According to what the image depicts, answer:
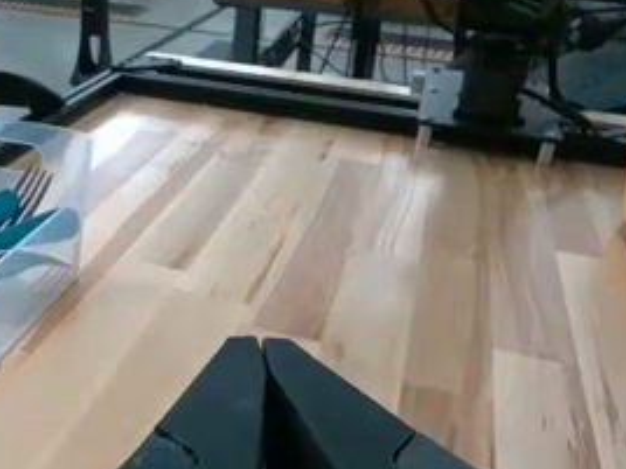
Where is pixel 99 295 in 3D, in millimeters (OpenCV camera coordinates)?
(-122, 35, 419)

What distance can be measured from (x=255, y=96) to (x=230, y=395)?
698 mm

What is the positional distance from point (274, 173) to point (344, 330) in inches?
8.83

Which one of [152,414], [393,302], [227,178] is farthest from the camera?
[227,178]

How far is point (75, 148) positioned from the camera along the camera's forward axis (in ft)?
1.364

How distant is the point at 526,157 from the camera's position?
0.722 metres

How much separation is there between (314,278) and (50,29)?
4.682m

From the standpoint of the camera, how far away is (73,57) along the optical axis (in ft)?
13.530

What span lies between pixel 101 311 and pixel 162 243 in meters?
0.091

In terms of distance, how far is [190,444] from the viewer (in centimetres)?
7.0

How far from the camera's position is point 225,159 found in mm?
636

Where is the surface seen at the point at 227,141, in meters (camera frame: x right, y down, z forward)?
(-0.078, -0.083, 0.673)

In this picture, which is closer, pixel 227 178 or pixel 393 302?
pixel 393 302

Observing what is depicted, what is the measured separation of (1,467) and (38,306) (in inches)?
4.80

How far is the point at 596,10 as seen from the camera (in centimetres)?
182.3

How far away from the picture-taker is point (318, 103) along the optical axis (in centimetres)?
75.3

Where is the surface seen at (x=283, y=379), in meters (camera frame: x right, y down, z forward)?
(-0.004, 0.017, 0.090)

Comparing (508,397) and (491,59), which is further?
(491,59)

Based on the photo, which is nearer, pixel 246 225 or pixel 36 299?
pixel 36 299

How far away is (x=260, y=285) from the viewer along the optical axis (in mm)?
451

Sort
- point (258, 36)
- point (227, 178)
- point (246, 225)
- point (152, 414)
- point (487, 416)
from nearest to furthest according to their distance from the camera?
point (152, 414) → point (487, 416) → point (246, 225) → point (227, 178) → point (258, 36)

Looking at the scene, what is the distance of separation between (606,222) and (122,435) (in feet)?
1.393

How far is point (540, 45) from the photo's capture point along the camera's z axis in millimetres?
696
